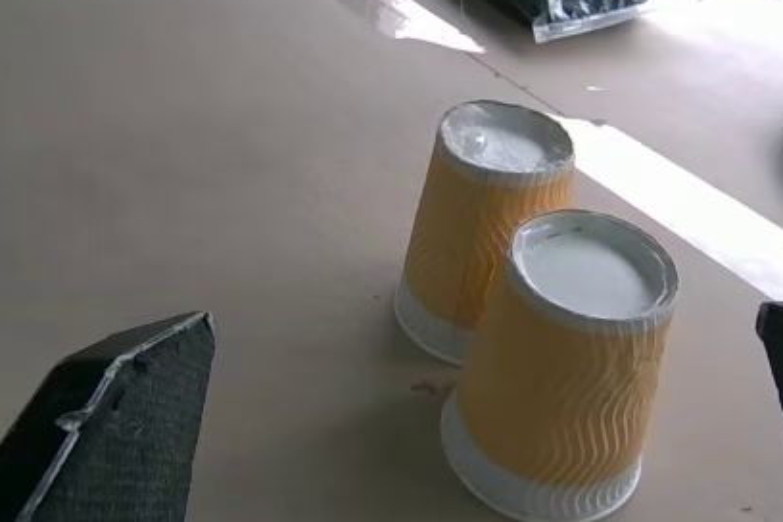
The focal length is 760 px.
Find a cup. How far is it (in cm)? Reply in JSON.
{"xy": [547, 411], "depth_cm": 22.5}
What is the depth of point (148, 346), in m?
0.081
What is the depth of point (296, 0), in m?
0.558
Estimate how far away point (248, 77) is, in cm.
45.7
